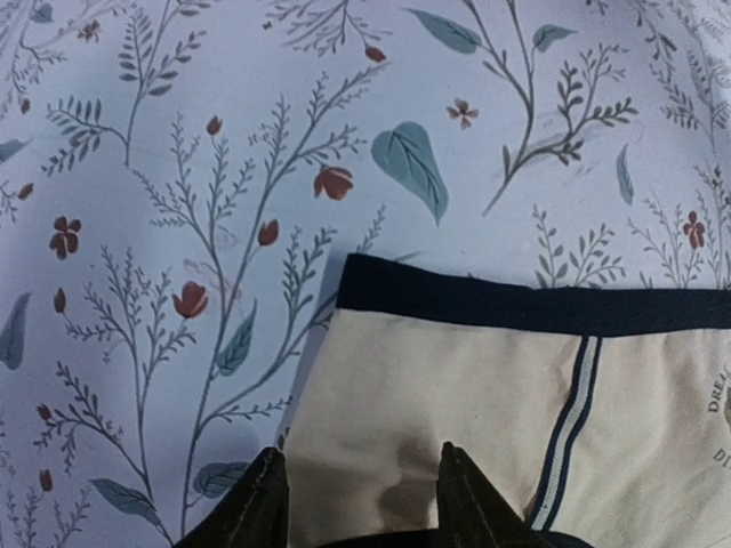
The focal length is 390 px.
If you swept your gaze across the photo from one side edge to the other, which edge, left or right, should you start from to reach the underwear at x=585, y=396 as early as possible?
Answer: Right.
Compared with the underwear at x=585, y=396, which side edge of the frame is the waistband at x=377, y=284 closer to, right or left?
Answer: Left.
